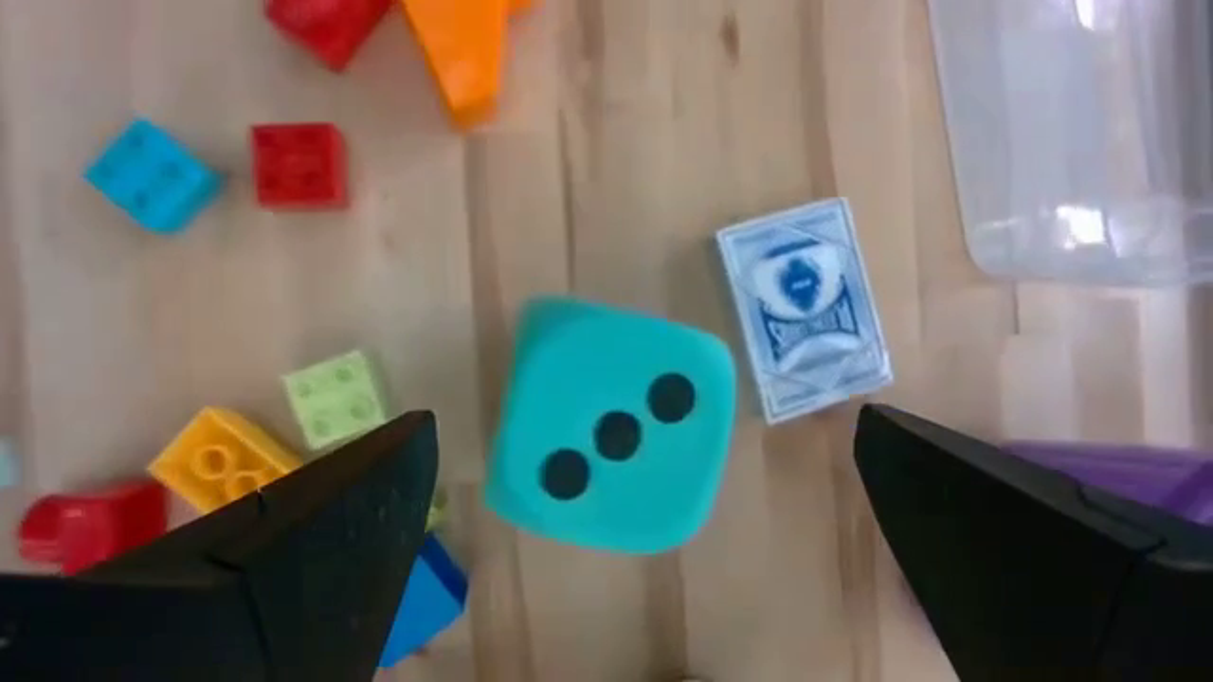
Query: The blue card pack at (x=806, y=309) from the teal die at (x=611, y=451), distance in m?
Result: I get 0.130 m.
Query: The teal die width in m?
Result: Somewhere near 0.079 m.
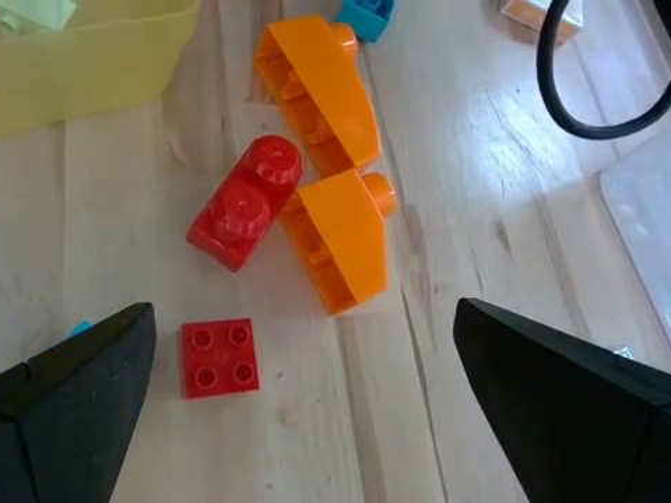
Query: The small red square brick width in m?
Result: Somewhere near 0.032 m.
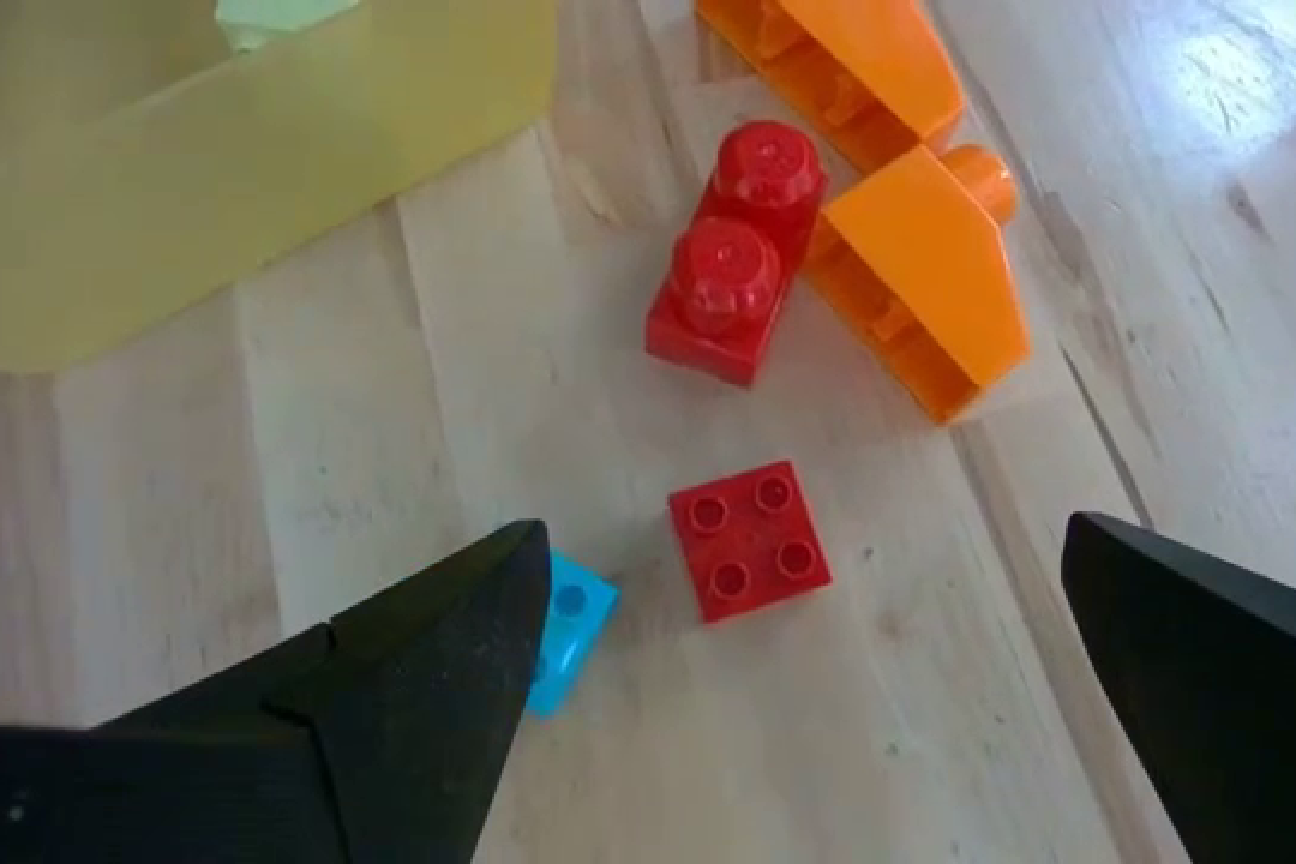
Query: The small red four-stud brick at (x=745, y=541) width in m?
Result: Somewhere near 0.031 m.
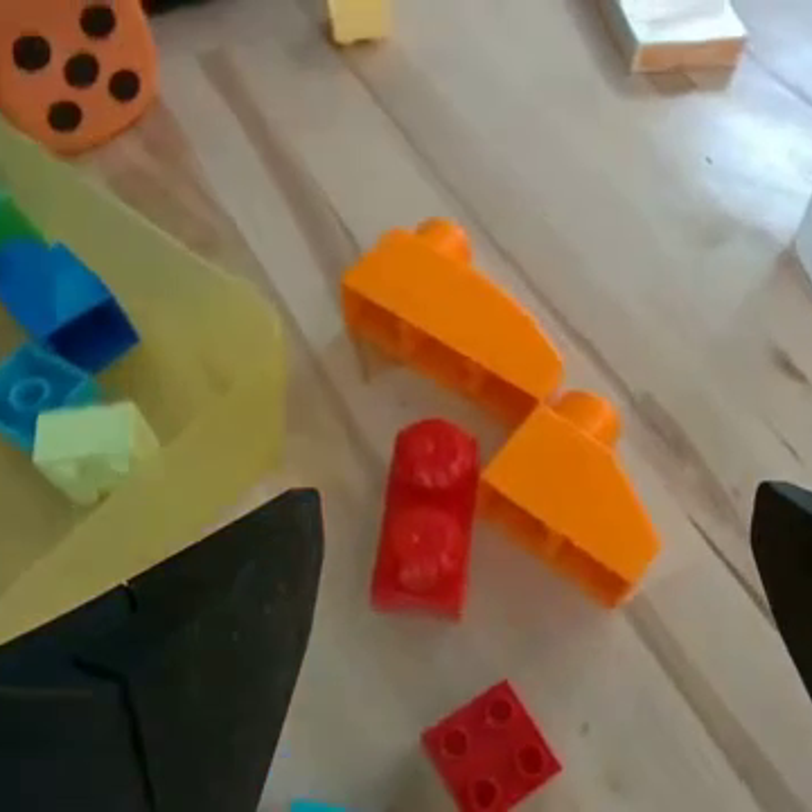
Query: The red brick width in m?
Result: Somewhere near 0.031 m.
